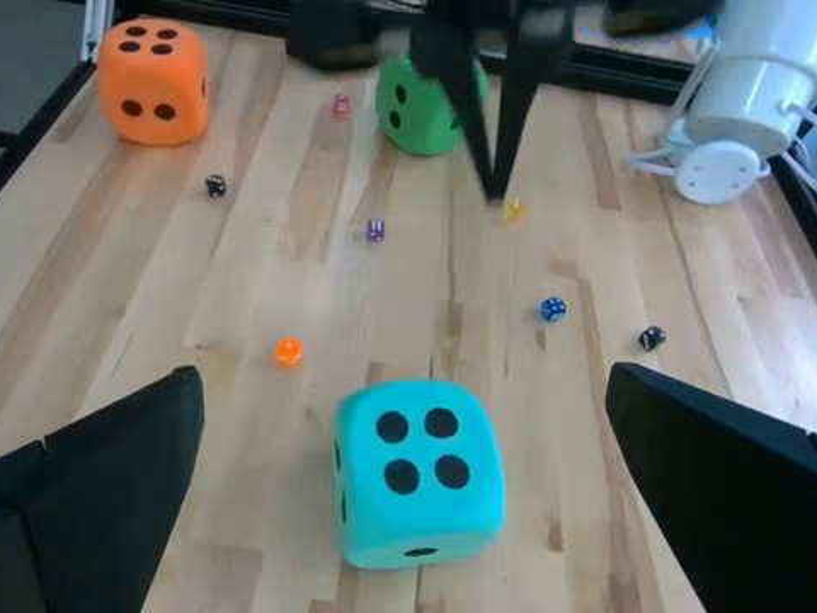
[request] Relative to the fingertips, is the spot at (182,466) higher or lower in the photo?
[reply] lower
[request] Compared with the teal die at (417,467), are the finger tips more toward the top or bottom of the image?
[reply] top
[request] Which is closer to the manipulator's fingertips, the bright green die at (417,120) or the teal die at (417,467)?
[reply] teal die
